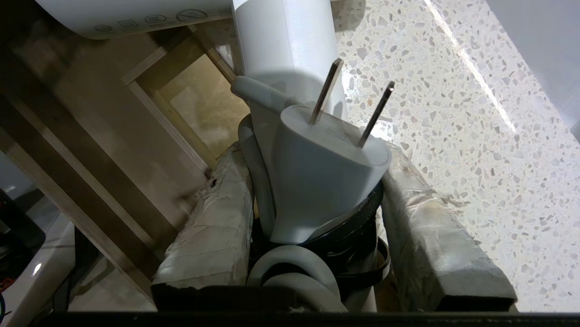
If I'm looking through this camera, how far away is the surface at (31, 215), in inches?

Depth: 26.4 in.

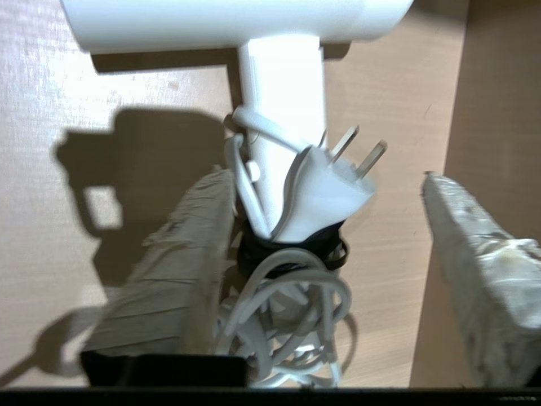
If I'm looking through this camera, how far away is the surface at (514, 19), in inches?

Depth: 11.0 in.

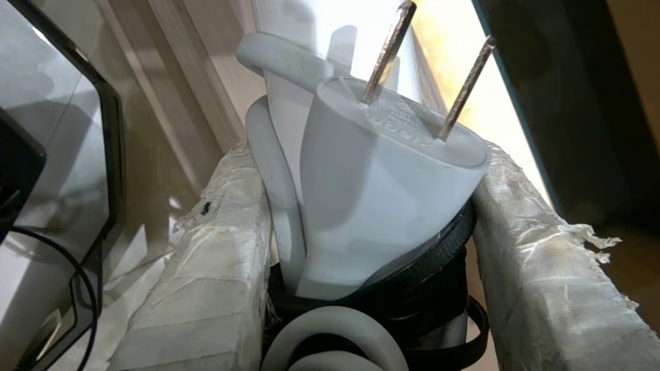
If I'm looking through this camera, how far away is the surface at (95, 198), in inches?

Depth: 20.8 in.

